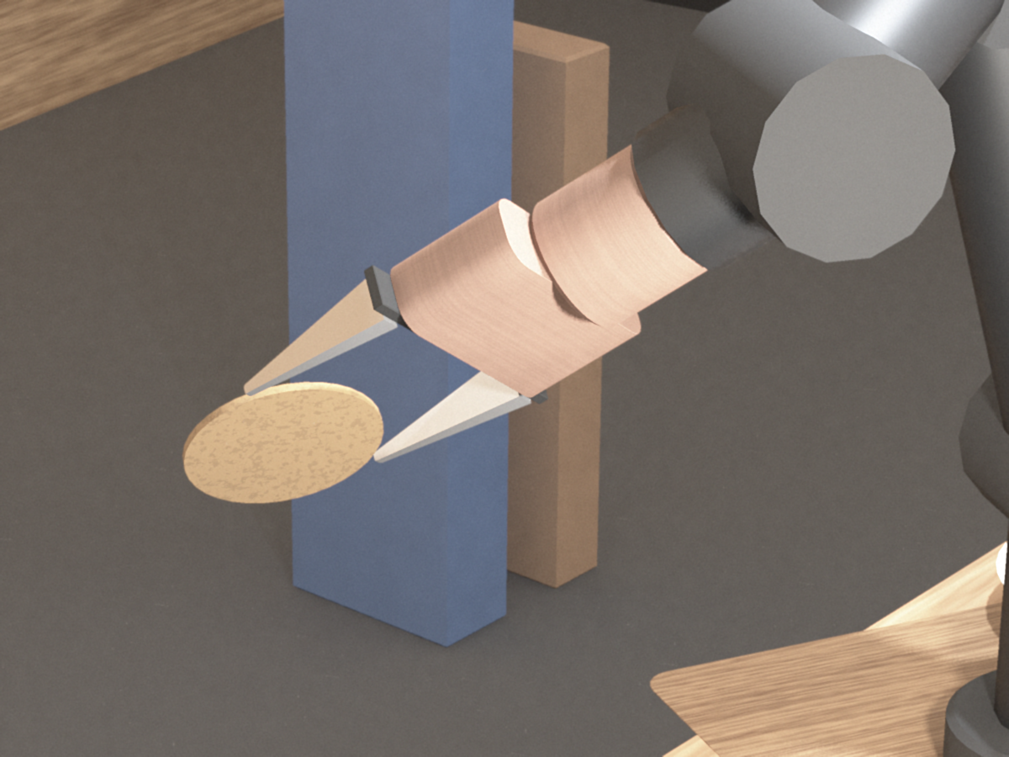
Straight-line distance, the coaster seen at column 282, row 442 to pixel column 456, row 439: 1.81 m.
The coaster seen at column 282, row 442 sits 1.58 m from the camera.
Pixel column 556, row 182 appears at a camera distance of 3.42 m.
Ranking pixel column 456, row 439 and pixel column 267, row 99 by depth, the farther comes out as pixel column 267, row 99.
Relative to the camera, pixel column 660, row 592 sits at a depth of 3.60 m.
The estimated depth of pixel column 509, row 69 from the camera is 3.29 m.
